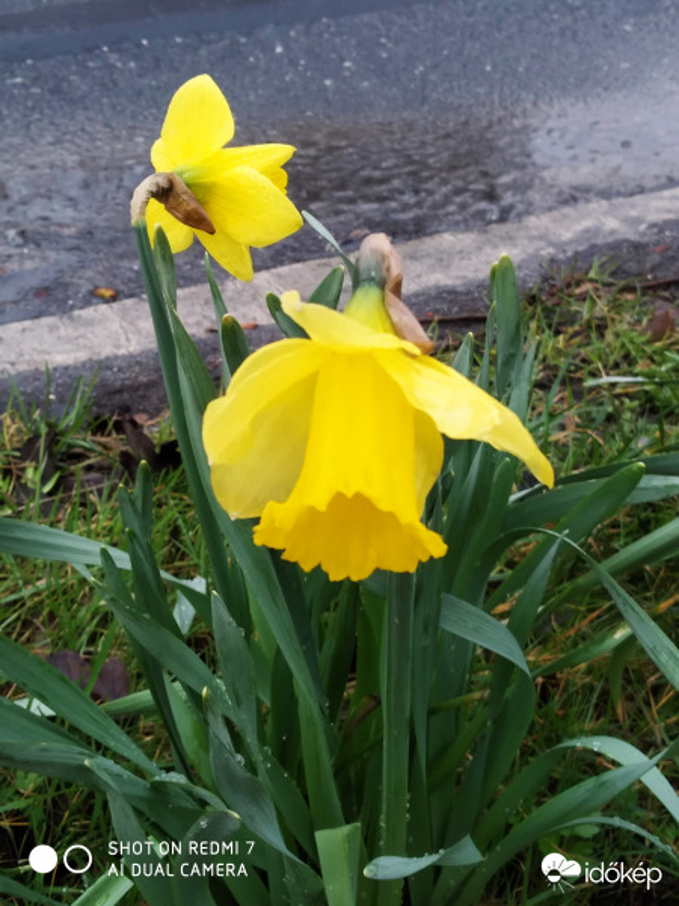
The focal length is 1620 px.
1. From where this photo was taken, how far away is the brown dried bud sheath at (391, 281) (centimeters)?
37.3 centimeters.
2. what is distance of the spot at (417, 456) to the camera
Report lengths in centimeters.
Close to 37.5 centimeters.
3. distance from camera to the spot at (331, 435) (centimeters)?
About 36.6 centimeters from the camera.
4. How far is the spot at (310, 545) from me, looking through this camera (centimeters)?
I'd estimate 38.3 centimeters.
5. Measure the straight-line distance from the brown dried bud sheath at (391, 281) to the spot at (417, 456). Report lengths in centimeters.
The distance is about 4.1 centimeters.
6. Is distance camera to the spot at (317, 547) smaller than 20 centimeters? Return a boolean.
false
